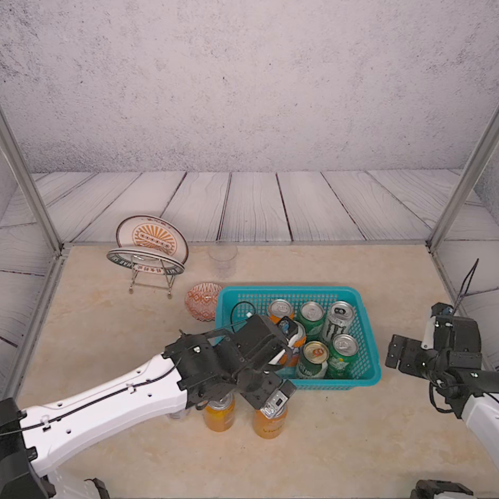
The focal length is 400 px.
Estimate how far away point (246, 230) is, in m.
1.240
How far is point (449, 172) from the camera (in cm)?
107.9
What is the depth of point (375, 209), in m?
1.176
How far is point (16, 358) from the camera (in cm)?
103.9
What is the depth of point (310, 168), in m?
1.066
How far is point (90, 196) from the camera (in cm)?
113.5
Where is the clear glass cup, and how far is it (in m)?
(224, 254), 1.091 m
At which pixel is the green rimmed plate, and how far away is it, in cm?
(138, 259), 102.6 cm
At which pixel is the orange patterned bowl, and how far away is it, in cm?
(200, 299), 107.3 cm
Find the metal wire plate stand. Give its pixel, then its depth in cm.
(161, 273), 108.7 cm
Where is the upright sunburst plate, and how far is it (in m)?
(146, 232), 1.055 m
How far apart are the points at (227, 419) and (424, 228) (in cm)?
86.1
